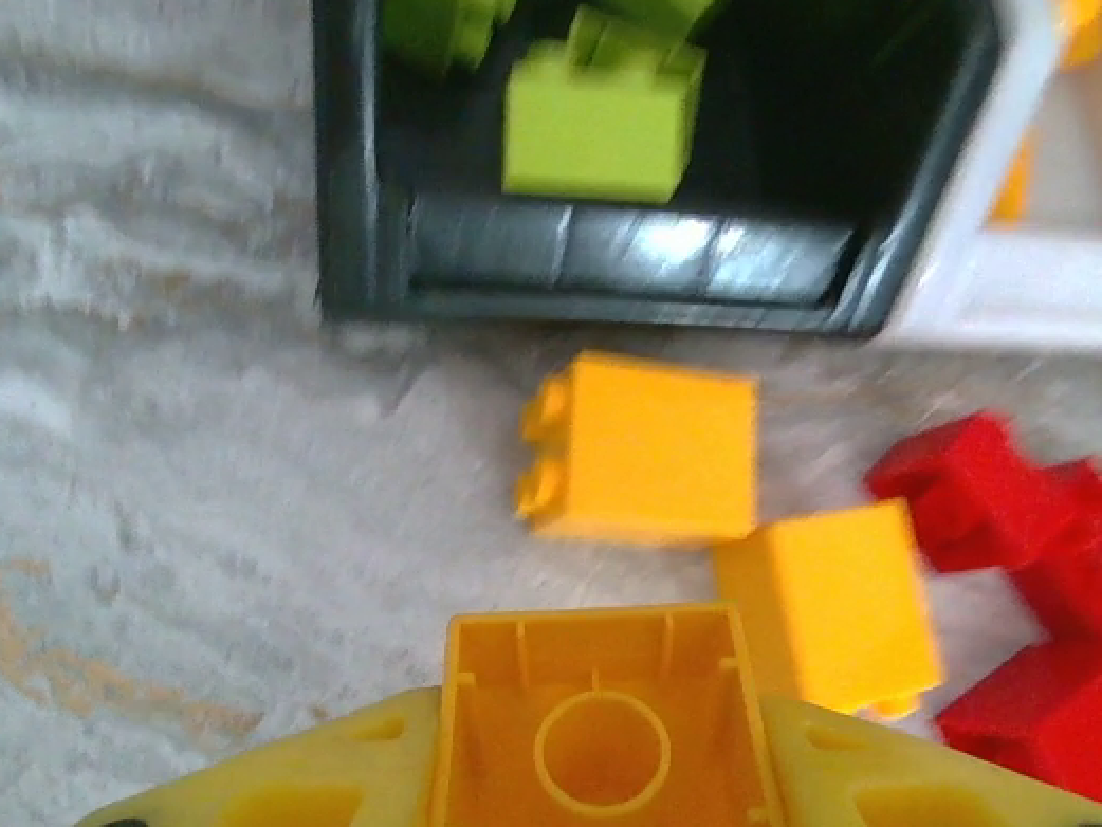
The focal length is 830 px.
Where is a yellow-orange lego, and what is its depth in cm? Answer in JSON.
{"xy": [559, 798], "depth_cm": 7.7}
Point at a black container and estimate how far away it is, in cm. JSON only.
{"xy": [851, 47], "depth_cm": 18.0}
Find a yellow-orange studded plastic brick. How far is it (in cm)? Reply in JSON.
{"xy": [644, 445], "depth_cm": 16.1}
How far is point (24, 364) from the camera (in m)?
0.16
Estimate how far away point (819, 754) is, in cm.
7.5
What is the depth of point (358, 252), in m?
0.14
